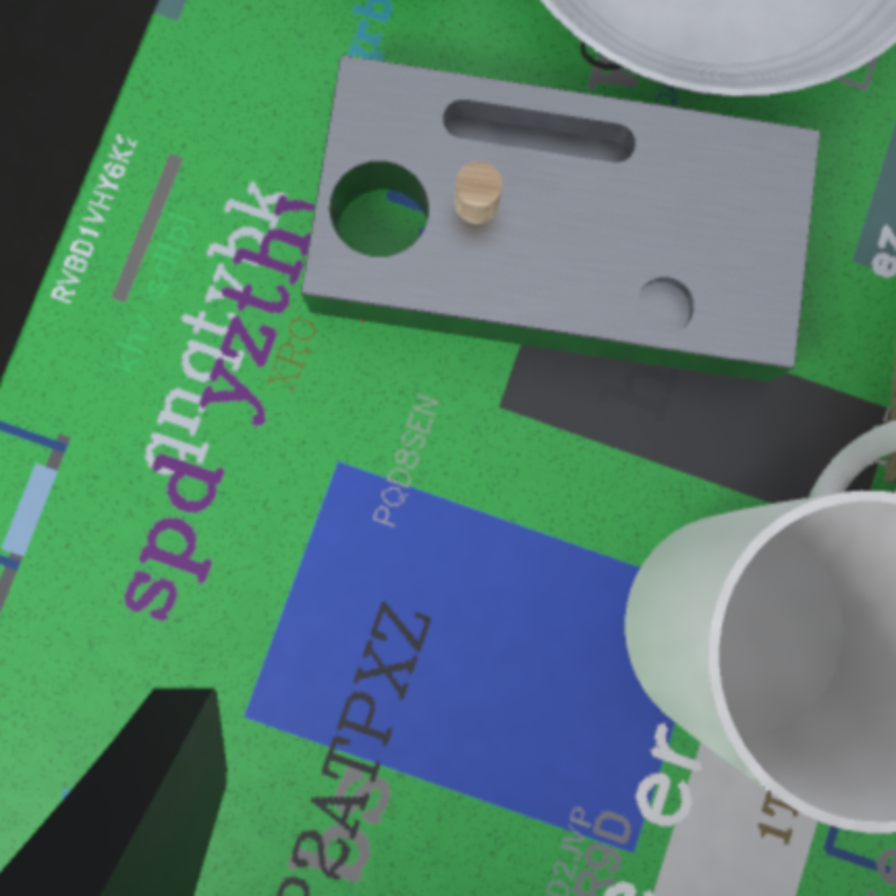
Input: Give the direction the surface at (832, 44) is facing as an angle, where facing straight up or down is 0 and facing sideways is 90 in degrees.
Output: 36
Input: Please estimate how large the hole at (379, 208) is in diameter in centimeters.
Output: 3.8
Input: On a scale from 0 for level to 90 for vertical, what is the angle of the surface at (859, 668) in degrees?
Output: 89
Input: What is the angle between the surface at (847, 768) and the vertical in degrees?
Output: 0
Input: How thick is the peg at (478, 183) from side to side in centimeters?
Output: 1.7
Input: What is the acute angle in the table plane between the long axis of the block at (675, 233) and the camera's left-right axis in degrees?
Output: 8
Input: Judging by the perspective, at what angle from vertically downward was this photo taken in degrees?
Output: 6
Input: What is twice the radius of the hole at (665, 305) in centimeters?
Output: 2.2
